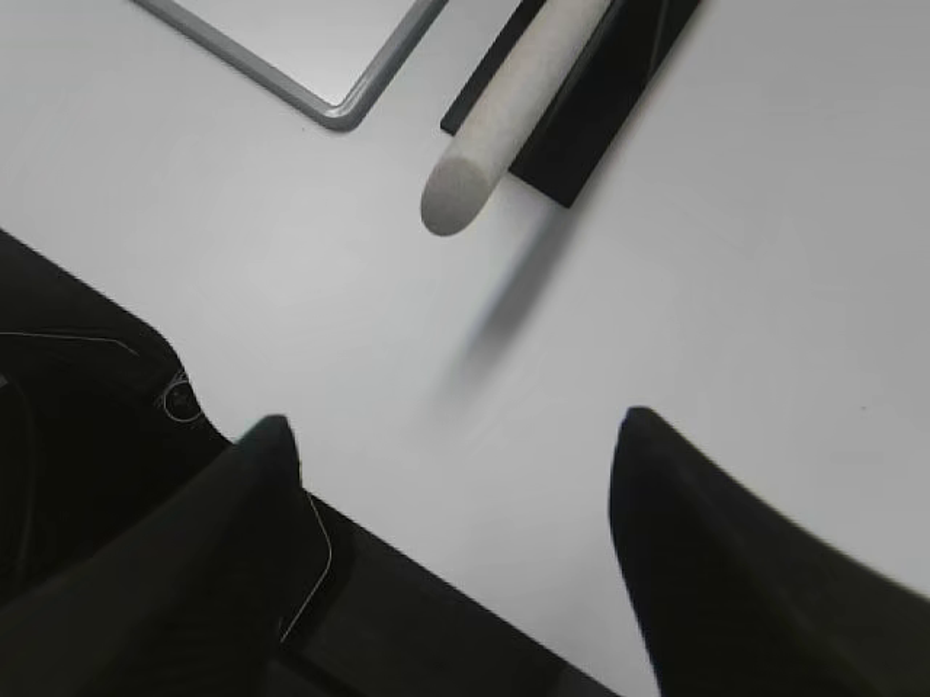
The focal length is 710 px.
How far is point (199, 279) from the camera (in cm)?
33.7
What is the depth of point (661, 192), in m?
0.360
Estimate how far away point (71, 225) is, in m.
0.335
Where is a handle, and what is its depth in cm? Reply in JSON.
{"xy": [515, 100], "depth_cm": 20.6}
